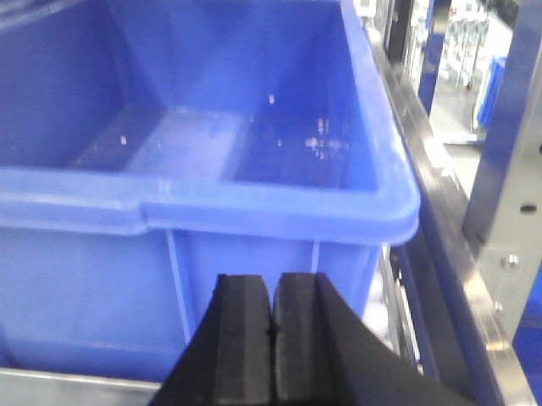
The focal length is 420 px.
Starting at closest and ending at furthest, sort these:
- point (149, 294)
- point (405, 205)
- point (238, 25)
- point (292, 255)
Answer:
point (405, 205), point (292, 255), point (149, 294), point (238, 25)

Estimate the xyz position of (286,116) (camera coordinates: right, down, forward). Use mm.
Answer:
(20, -113, 642)

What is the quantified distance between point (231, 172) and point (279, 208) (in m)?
0.342

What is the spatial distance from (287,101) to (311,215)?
0.484 meters

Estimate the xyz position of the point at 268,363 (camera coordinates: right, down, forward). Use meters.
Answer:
(-0.001, 0.033, 0.079)

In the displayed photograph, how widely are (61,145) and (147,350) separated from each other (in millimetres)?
329

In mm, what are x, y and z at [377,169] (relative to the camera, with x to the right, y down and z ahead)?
(48, -9, 196)

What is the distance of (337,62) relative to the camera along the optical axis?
1.609 feet

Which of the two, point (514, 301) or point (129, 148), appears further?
point (129, 148)

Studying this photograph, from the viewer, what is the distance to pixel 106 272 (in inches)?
8.41

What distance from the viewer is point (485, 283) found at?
361mm

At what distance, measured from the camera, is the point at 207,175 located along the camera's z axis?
0.503m

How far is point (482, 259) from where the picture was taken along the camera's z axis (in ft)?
1.156

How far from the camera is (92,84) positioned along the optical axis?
0.556 m

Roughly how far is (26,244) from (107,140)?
38.3 cm

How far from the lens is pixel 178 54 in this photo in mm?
610

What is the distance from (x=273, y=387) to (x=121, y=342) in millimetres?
204

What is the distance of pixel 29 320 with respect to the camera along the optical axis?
9.66 inches

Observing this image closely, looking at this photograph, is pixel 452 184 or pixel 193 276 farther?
pixel 452 184

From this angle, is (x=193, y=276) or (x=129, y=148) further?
(x=129, y=148)

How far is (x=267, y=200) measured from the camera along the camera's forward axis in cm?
17.7

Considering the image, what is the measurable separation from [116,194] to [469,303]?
272 millimetres

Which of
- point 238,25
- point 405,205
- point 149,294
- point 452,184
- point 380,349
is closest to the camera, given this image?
point 380,349
